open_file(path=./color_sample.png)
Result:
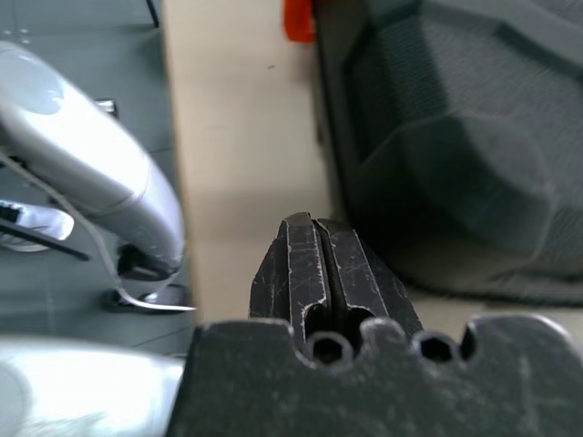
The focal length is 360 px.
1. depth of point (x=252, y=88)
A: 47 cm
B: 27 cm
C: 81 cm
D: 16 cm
D
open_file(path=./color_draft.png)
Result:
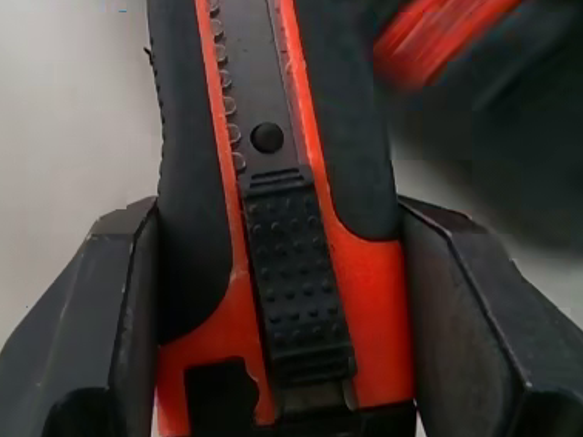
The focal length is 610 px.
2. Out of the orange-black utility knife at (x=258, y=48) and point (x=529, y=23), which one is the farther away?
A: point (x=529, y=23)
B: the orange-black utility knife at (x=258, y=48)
A
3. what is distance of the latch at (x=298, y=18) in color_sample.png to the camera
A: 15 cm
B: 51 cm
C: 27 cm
A
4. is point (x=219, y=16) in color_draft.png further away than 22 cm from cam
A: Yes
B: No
B
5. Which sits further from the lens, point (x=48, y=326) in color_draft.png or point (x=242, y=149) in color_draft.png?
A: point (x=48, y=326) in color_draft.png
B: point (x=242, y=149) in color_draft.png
B
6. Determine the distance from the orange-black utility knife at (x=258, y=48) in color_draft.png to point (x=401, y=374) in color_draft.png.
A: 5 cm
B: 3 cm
A
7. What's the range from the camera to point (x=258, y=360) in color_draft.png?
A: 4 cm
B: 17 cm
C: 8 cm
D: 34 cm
C
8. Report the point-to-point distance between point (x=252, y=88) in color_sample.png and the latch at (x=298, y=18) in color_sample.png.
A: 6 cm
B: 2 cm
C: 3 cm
C
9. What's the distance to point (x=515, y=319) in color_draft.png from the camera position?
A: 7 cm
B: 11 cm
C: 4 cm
A
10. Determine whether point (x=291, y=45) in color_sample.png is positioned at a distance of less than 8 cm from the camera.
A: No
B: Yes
A
